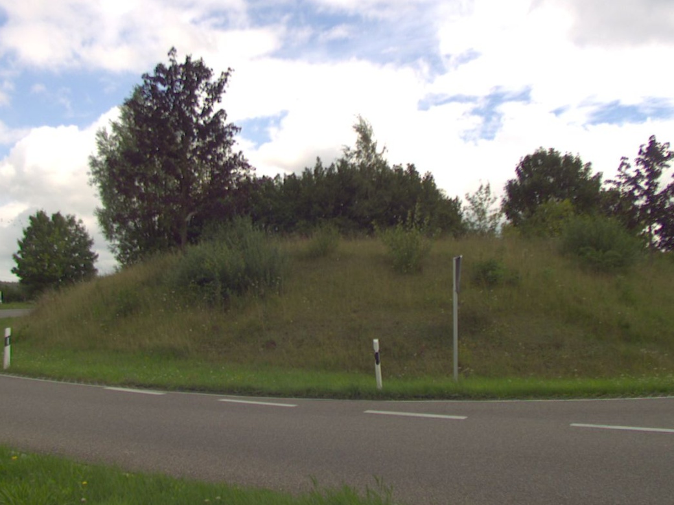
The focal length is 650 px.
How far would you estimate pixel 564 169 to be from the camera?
47.5m

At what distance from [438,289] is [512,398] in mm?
8236

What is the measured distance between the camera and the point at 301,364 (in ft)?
54.3

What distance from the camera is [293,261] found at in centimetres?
2342

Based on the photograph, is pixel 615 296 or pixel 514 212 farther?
pixel 514 212

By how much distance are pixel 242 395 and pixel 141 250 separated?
22.9m

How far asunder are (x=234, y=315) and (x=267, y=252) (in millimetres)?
2637

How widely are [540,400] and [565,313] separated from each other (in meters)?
8.24

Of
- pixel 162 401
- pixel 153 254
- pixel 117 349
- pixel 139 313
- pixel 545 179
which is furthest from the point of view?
pixel 545 179

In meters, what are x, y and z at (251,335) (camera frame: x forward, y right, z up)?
(18.23, -2.47, -2.32)

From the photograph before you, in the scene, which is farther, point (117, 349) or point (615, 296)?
point (615, 296)

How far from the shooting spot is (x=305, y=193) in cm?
3260

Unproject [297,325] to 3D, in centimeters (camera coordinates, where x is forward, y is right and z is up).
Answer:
(1855, -116, -207)

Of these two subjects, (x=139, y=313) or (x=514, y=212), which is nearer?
(x=139, y=313)

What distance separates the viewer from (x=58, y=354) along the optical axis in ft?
65.1

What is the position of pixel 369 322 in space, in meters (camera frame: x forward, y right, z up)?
(18.54, 0.88, -1.95)

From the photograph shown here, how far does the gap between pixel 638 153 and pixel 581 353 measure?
17.6 meters

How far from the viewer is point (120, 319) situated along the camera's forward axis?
831 inches

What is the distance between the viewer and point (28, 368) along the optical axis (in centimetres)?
1636

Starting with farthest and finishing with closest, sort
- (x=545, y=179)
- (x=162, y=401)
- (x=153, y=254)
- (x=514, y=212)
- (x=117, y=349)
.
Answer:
(x=514, y=212) → (x=545, y=179) → (x=153, y=254) → (x=117, y=349) → (x=162, y=401)

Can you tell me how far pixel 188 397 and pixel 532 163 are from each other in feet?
140

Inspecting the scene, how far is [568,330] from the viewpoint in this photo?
62.7ft

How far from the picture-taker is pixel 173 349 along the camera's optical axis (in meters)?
17.7
